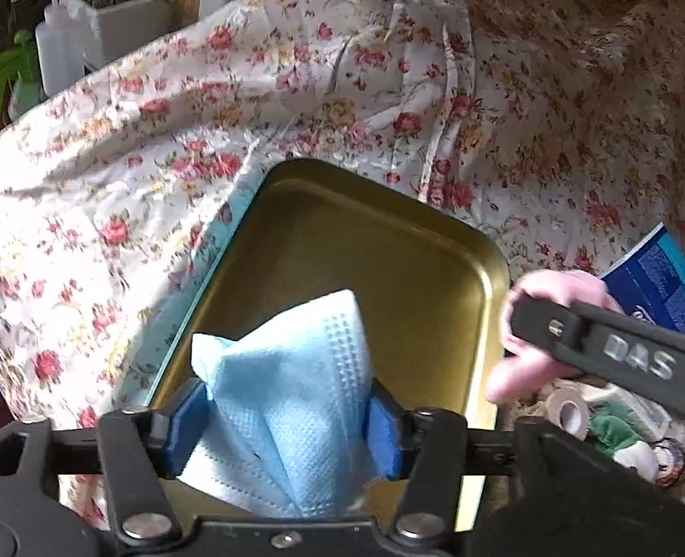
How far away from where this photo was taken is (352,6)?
365 mm

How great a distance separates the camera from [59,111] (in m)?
0.349

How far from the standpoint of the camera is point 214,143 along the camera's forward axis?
0.364m

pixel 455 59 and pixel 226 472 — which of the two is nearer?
pixel 226 472

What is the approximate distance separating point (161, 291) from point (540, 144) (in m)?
0.385

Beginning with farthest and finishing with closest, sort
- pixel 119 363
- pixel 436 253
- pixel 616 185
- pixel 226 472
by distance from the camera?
pixel 616 185
pixel 436 253
pixel 119 363
pixel 226 472

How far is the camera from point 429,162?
0.401m

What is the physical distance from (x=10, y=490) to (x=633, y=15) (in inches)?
36.15

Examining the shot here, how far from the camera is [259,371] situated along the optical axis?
0.414 feet

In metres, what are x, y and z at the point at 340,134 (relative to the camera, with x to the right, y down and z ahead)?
(0.000, -0.126, 0.395)

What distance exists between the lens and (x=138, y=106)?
1.139 ft

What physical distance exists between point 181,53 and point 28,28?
45.1 cm

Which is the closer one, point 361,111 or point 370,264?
point 370,264

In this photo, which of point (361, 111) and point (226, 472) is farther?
point (361, 111)

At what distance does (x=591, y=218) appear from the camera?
451mm

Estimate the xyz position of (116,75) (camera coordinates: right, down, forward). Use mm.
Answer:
(-207, -193, 369)

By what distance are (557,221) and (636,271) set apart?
99mm

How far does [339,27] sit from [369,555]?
40.8 cm

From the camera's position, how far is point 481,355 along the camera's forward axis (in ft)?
1.092

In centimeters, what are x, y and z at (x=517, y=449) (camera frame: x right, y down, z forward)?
(3.8, 3.6, 8.9)

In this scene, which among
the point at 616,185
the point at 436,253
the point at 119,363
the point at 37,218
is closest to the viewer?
the point at 119,363

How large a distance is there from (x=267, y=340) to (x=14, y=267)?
0.255 metres

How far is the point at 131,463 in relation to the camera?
0.074 m
